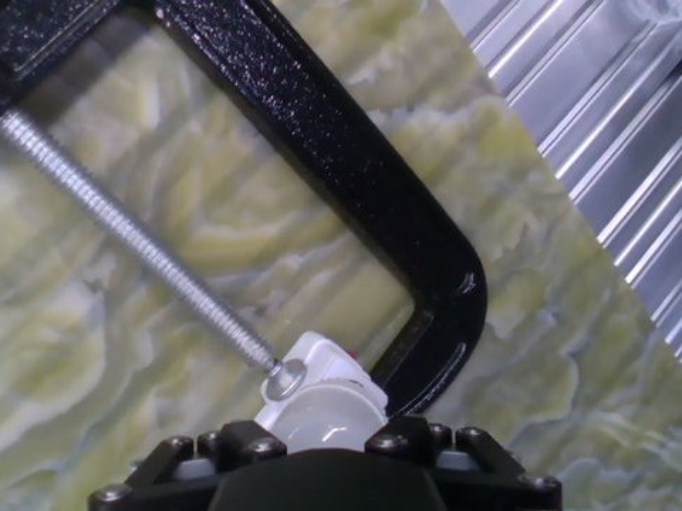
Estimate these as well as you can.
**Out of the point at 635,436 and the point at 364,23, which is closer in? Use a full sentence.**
Weighing the point at 635,436 against the point at 364,23 for camera distance, the nearer is the point at 364,23.

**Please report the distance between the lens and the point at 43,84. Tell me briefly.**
The point at 43,84 sits 10.9 in from the camera.

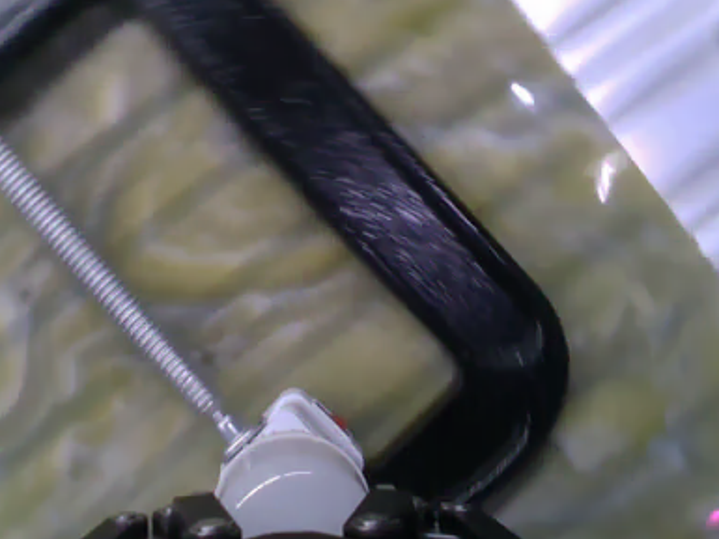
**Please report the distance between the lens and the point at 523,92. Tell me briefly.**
The point at 523,92 sits 13.6 in from the camera.

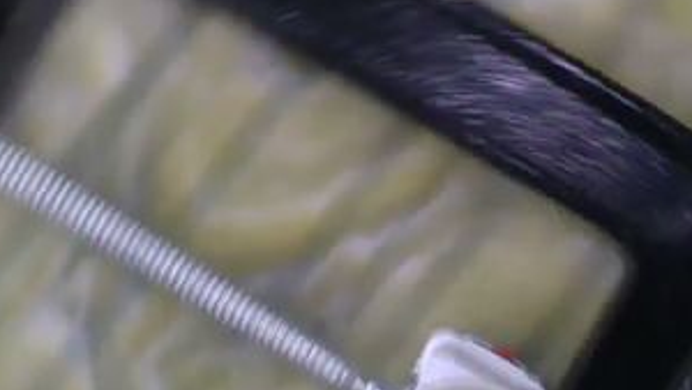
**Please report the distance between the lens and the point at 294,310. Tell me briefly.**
The point at 294,310 sits 13.9 in from the camera.

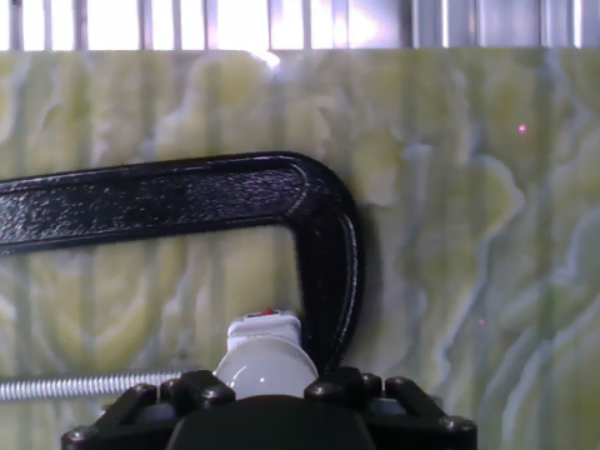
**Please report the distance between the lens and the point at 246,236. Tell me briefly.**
The point at 246,236 sits 13.3 in from the camera.

